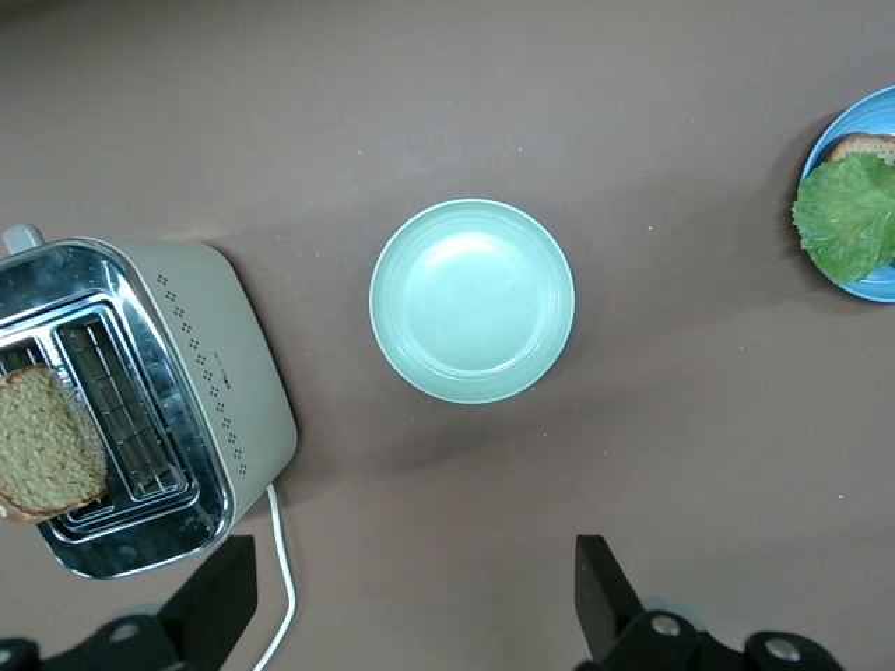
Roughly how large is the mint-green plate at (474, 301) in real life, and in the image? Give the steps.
Real size ≈ 20.1 cm
Opposite edges: (368, 301), (575, 301)
Size in pixels = 575 − 368 = 207 px
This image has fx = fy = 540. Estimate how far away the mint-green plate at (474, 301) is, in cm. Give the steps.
Distance = focal length × real size ÷ size in pixels = 540 × 20.1 ÷ 207 = 52.4 cm
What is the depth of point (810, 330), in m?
0.543
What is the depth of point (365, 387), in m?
0.568
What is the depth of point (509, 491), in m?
0.581
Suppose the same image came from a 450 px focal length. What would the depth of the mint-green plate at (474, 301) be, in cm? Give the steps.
Distance = focal length × real size ÷ size in pixels = 450 × 20.1 ÷ 207 = 43.7 cm
